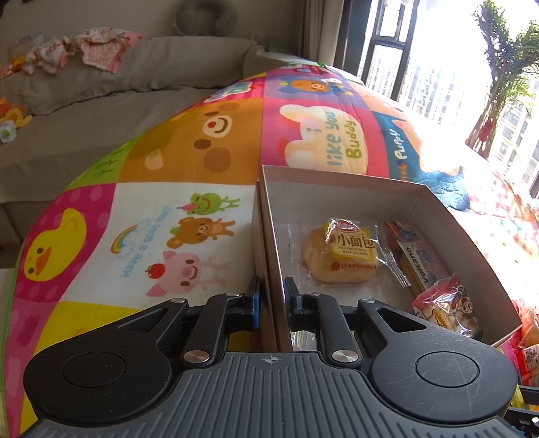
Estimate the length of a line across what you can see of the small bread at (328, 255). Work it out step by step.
Actual span ≈ 6.9 cm
Endpoints: (302, 245), (375, 273)
Apparent span = √((375 − 302)² + (273 − 245)²) = 78 px
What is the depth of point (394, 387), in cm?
4.6
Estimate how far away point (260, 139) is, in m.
0.339
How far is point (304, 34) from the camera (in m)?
0.972
